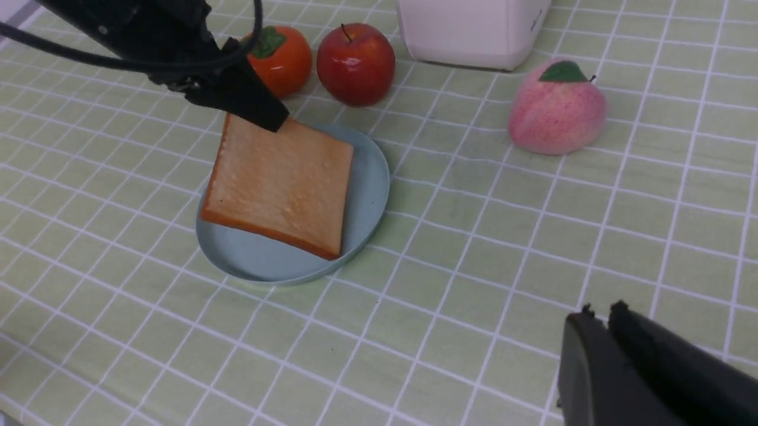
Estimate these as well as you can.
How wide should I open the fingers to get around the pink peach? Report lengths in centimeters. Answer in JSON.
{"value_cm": 7.6}

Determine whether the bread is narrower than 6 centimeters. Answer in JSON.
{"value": false}

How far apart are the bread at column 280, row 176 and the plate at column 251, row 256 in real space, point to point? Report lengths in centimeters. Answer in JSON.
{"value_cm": 8.6}

